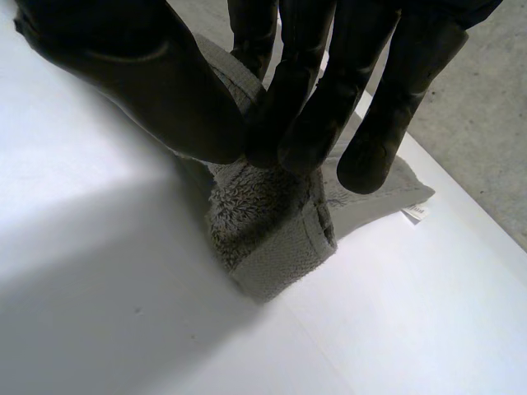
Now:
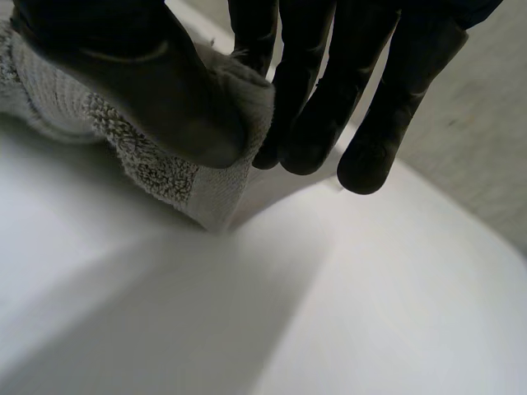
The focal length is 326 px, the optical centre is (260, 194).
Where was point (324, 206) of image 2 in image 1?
[402, 241]
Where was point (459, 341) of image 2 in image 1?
out of view
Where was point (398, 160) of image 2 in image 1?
[467, 193]
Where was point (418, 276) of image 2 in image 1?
[490, 333]
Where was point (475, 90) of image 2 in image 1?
out of view
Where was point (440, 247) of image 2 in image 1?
[510, 301]
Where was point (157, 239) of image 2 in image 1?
hidden
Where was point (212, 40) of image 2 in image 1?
hidden
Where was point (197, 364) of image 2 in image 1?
out of view
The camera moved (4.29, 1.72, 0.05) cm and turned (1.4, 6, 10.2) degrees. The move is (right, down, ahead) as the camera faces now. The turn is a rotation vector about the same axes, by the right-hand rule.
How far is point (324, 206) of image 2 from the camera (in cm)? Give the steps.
Same point in image 1: (402, 241)
Lens distortion: small
Corrected for the turn = (402, 241) rotated by (-1.4, -6, -10.2) degrees = (370, 225)
Parallax in x = 370 − 324 = 46 px
Pixels from centre = 370 − 260 = 110 px
Depth = (focal length × move right − pixels from centre × move ahead) ÷ parallax = (326 × 4.29 − 110 × 0.05) ÷ 46 = (1398.54 − 5.5) ÷ 46 = 1393.04 ÷ 46 = 30.3 cm
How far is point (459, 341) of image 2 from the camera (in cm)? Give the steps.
Same point in image 1: out of view, so can't triangulate
Depth by eye ≈ 24.8 cm
